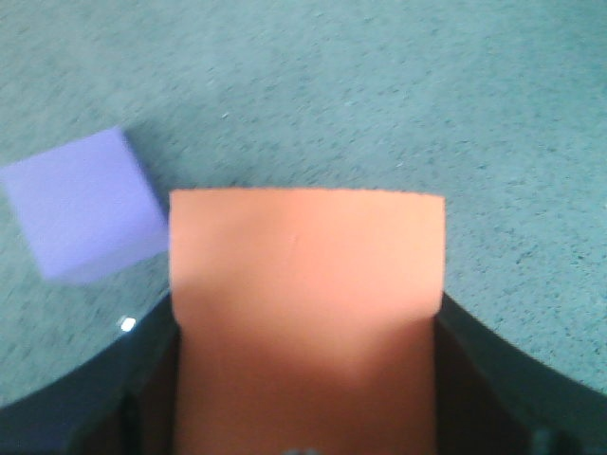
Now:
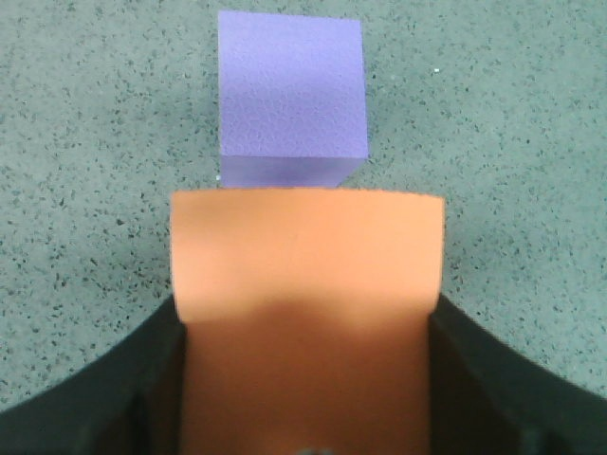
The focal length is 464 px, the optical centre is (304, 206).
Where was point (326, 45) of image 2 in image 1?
[97, 156]
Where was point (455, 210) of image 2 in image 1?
hidden
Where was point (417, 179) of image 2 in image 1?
hidden
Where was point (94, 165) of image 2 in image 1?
out of view
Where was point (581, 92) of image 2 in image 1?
[350, 80]
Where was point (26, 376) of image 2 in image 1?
out of view
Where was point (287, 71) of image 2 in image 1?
[73, 191]
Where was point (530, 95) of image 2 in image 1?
[309, 101]
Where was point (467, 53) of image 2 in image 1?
[245, 89]
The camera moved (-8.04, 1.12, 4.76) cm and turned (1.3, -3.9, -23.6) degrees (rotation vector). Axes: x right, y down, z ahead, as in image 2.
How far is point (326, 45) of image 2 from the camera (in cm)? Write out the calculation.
Same point in image 1: (97, 156)
Lens distortion: small
Corrected for the turn = (97, 156) rotated by (-1.3, 3.9, 23.6) degrees = (167, 97)
Shift in x = 167 − 326 = -159 px
Pixels from centre = 167 − 304 = -137 px
Depth = (focal length × move right − pixels from centre × move ahead) ÷ shift = (464 × (-8.04) − (-137) × 4.76) ÷ (-159) = (-3730.56 − (-652.12)) ÷ (-159) = -3078.44 ÷ (-159) = 19.4 cm
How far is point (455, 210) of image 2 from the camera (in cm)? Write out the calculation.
Same point in image 1: hidden, so can't triangulate
Estimated depth ≈ 25.6 cm
